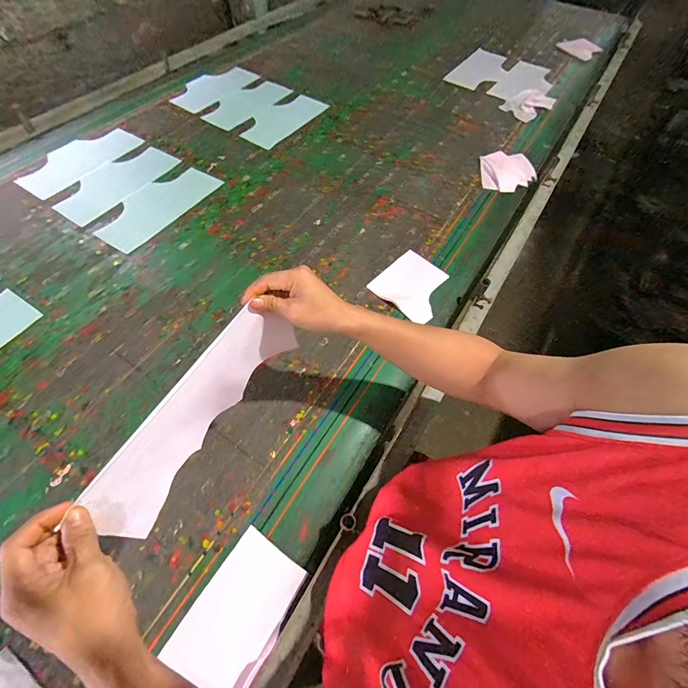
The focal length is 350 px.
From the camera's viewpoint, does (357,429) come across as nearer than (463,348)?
No

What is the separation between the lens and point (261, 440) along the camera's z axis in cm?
58.9

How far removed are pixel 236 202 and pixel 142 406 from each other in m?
0.55

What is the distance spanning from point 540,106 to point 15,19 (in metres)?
1.83

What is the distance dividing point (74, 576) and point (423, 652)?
0.28 meters

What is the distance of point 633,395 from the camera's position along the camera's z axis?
251 mm

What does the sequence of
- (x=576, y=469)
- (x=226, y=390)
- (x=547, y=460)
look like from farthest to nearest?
(x=226, y=390)
(x=547, y=460)
(x=576, y=469)

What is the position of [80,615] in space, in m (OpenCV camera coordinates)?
(-0.199, 0.205, 0.261)

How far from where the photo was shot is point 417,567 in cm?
35.4

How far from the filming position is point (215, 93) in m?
1.15

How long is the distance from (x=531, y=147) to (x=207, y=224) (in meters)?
1.04

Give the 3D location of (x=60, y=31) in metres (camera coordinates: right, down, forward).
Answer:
(-1.080, -1.190, 1.320)

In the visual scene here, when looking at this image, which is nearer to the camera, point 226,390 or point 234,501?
point 226,390

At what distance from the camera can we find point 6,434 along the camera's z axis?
57.1cm

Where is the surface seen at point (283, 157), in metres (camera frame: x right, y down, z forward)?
(-0.176, -0.541, 1.008)

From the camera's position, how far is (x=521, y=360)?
0.42 m

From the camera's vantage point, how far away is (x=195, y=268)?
0.77 m

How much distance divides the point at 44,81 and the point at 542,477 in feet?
6.64

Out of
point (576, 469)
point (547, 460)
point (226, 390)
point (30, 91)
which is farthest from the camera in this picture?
point (30, 91)

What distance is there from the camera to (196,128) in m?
1.05

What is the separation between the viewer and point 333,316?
42.8 centimetres

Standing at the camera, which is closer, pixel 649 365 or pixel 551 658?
pixel 551 658

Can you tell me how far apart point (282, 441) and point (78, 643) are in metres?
0.34
